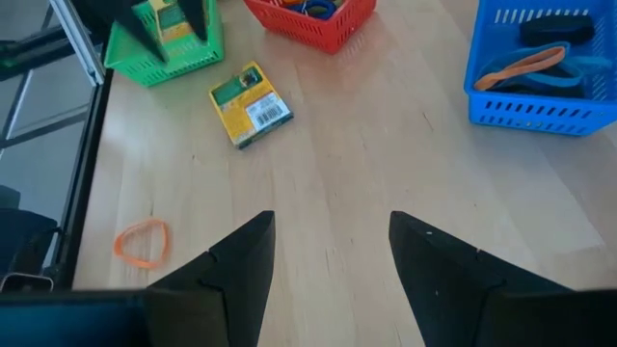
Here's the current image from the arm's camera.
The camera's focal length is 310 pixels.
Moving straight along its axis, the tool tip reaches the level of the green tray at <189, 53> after 33.3 cm.
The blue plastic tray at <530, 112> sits 22.2 cm from the gripper's fingertips.
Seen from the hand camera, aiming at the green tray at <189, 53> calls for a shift up.
